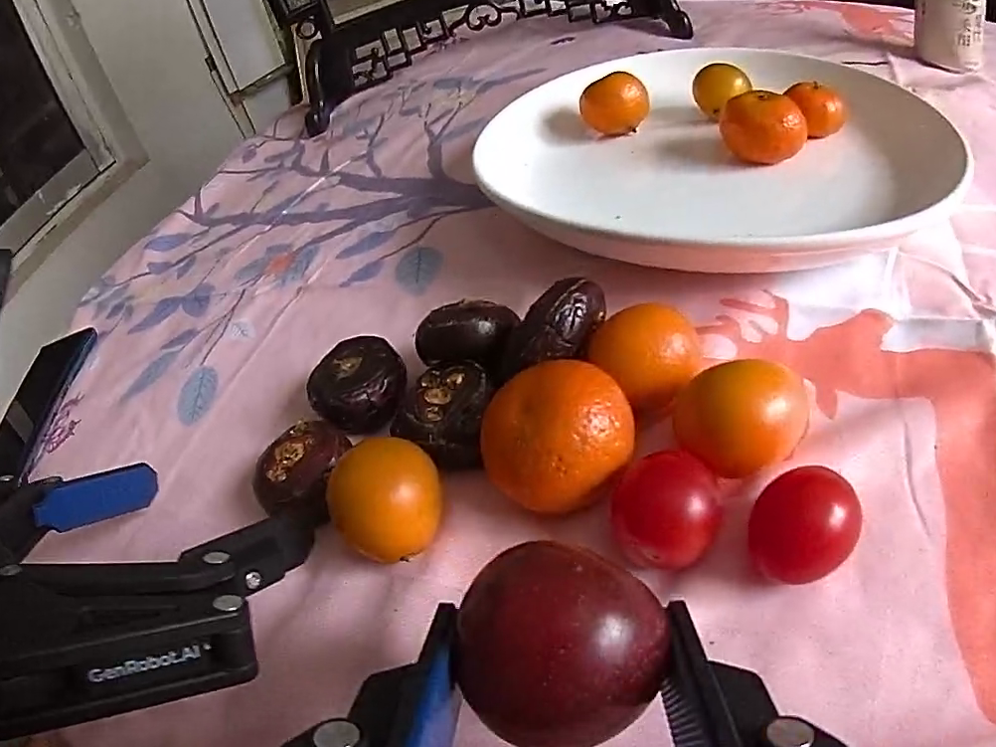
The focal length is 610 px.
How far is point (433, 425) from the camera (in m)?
0.197
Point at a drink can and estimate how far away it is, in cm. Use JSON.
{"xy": [953, 19], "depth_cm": 32.6}
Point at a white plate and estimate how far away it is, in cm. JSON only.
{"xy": [674, 205], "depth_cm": 26.9}
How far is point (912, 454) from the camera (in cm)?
17.2
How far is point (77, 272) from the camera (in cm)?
91.8
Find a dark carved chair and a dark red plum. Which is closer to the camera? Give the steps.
Dark carved chair: pixel (474, 5), depth ~ 49.2 cm
Dark red plum: pixel (564, 647), depth ~ 10.0 cm
Compare the depths: 10.0 < 49.2
Closer: dark red plum
